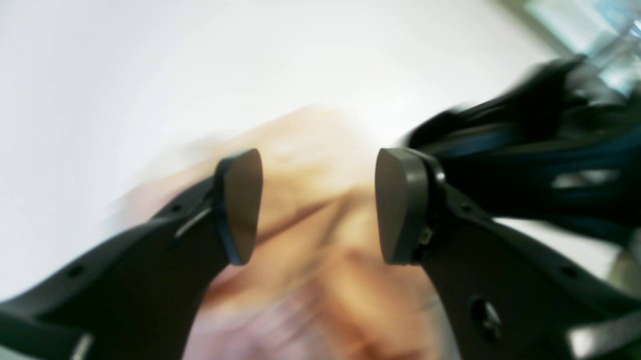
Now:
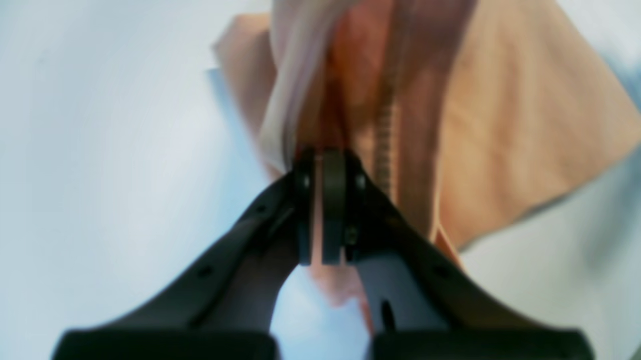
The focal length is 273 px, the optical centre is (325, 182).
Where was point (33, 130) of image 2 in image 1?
out of view
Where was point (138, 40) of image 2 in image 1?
[21, 184]
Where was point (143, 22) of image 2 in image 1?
[30, 165]
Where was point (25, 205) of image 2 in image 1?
out of view
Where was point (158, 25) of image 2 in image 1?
[46, 168]
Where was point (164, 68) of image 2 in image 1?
[46, 213]
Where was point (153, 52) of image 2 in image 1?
[36, 197]
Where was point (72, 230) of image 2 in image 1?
out of view
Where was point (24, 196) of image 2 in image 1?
out of view
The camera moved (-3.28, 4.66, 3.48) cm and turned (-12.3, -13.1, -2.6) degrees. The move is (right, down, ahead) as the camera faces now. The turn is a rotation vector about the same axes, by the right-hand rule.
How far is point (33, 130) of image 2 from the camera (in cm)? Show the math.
Same point in image 1: out of view, so can't triangulate
Depth ≈ 16.7 cm
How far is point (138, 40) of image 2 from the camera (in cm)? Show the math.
Same point in image 1: (21, 184)
Lens distortion: too large to triangulate
Depth ≈ 18.2 cm
